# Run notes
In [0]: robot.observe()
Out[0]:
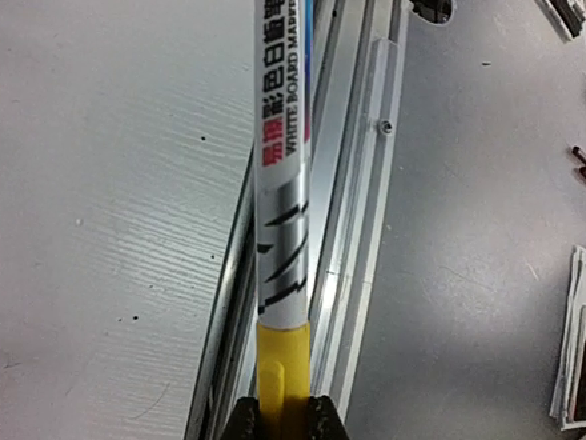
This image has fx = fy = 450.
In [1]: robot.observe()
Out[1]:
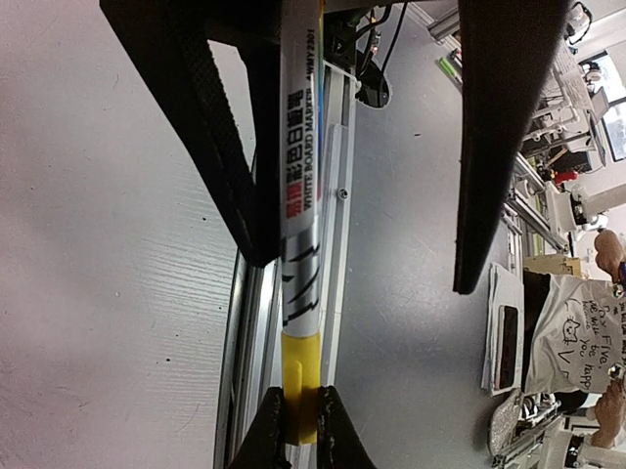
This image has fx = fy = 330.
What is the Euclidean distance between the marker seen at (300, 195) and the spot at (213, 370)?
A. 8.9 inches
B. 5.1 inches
A
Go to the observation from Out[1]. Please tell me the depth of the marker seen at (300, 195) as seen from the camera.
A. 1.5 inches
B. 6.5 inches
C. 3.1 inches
C
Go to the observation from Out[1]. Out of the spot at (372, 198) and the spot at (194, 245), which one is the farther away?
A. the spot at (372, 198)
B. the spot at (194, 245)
A
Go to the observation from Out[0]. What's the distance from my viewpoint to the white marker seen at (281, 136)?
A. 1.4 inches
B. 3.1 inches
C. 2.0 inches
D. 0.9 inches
B
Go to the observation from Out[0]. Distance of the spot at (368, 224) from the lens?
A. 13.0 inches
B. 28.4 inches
A
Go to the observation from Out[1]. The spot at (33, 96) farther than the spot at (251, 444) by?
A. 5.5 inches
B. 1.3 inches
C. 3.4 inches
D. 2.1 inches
A
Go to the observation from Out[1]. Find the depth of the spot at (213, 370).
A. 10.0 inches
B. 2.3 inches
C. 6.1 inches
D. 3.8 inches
A
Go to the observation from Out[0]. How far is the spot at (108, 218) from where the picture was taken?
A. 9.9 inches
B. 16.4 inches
A
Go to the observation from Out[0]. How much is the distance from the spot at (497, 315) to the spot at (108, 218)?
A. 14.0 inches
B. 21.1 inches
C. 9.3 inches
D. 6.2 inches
A
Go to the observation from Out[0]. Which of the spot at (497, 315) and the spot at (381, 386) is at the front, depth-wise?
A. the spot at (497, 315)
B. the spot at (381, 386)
B
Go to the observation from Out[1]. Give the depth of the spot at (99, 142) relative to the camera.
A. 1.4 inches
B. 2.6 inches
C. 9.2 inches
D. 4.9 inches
C
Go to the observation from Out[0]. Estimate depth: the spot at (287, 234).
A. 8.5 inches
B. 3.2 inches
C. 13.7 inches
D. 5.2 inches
B
